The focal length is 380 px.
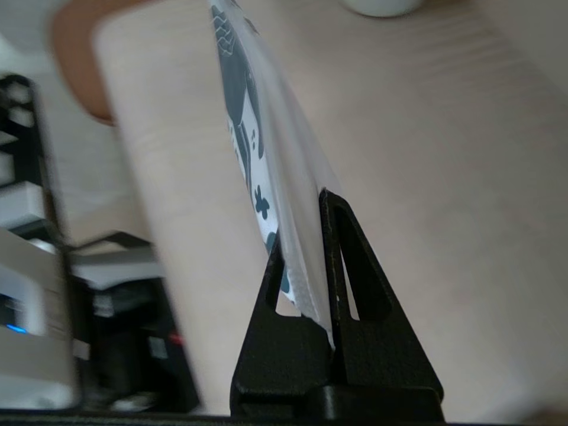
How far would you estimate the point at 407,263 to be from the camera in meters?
0.26

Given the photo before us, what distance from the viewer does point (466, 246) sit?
264mm

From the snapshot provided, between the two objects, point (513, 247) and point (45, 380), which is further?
point (45, 380)

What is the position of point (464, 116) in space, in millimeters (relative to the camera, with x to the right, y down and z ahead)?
(152, -81, 318)

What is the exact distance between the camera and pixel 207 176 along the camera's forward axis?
0.31 m

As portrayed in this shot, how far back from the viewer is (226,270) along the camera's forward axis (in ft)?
0.88

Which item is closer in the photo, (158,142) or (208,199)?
(208,199)

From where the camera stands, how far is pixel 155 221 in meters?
0.29

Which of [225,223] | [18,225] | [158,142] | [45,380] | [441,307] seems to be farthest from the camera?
[18,225]

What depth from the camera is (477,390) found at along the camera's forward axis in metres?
0.22

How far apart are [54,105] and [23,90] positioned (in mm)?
1103

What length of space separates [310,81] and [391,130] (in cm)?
8.8

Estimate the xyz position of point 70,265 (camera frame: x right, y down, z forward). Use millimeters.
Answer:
(-289, 71, 515)

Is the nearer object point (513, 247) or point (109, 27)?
point (513, 247)

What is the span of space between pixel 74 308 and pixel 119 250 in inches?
17.88

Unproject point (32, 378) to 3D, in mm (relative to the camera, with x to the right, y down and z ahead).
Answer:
(-238, 158, 358)

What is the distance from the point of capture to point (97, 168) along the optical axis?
137.8cm

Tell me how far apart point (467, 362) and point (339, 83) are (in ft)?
0.81

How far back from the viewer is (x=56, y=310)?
0.44 m

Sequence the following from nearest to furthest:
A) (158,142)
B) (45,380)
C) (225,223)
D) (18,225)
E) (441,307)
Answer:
(441,307), (225,223), (158,142), (45,380), (18,225)

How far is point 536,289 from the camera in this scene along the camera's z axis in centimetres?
24.5

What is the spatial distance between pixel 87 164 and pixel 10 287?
1.10 m

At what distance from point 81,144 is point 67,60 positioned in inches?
24.93
